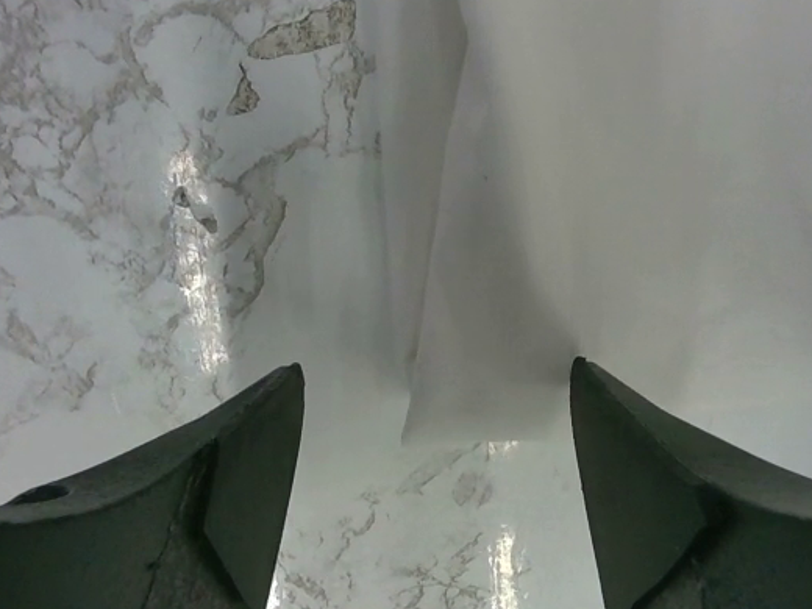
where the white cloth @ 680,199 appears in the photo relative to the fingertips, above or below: Above
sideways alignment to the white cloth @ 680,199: Right: 2.6 inches
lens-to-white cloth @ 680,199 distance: 6.4 inches
